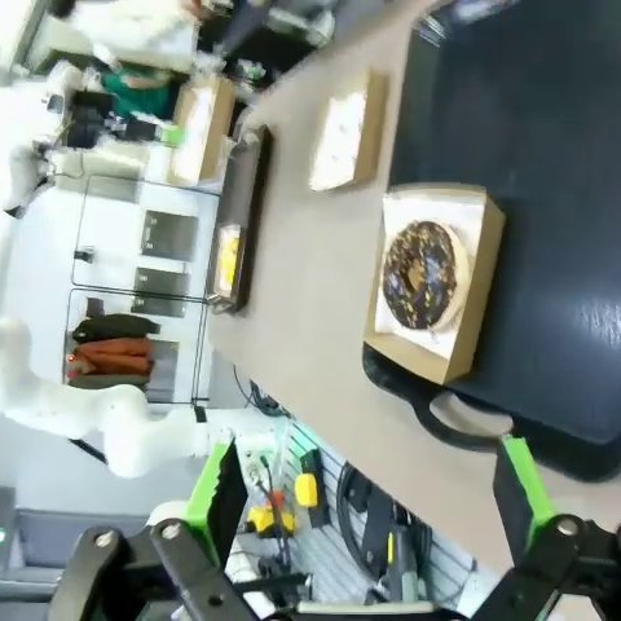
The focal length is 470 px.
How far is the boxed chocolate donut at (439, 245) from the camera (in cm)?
38.1
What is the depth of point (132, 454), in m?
0.88
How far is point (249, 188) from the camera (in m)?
0.92
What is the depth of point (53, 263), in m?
3.66
